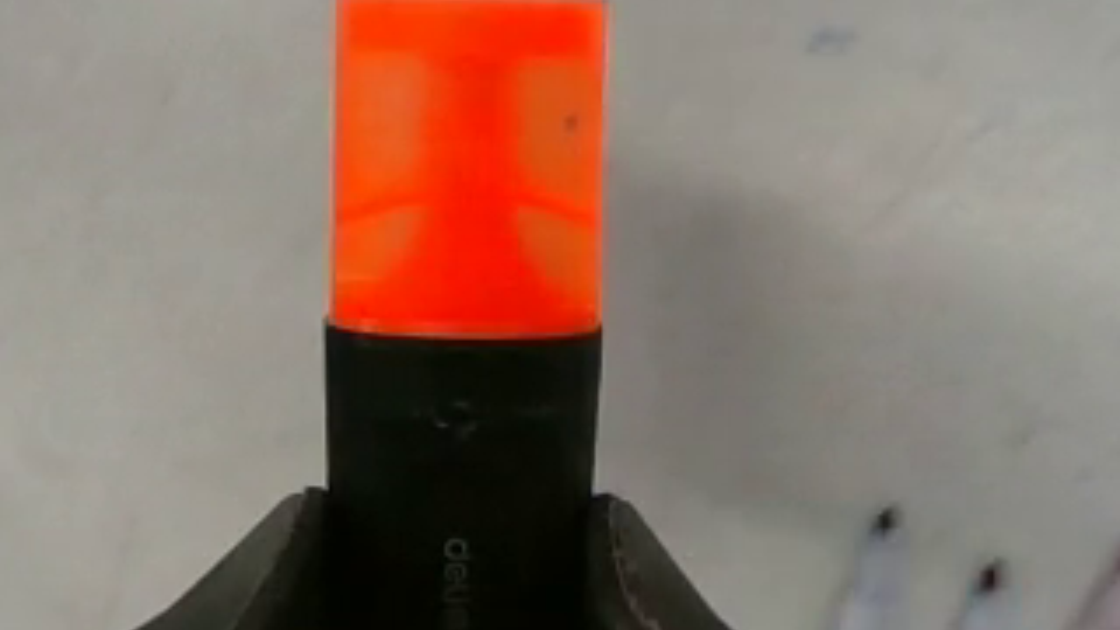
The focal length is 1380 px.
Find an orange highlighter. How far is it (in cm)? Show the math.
Pixel: (467, 117)
Endpoints: (332, 488), (591, 492)
Span in pixels = √((591 - 332)² + (492 - 488)²) = 259 px
Real span ≈ 2.6 cm
Distance from the camera = focal length × real span / span in pixels = 1380 × 2.6 / 259 = 13.9 cm
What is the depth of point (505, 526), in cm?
13.4
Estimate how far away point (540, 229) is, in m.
0.13
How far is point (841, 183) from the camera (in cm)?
24.9
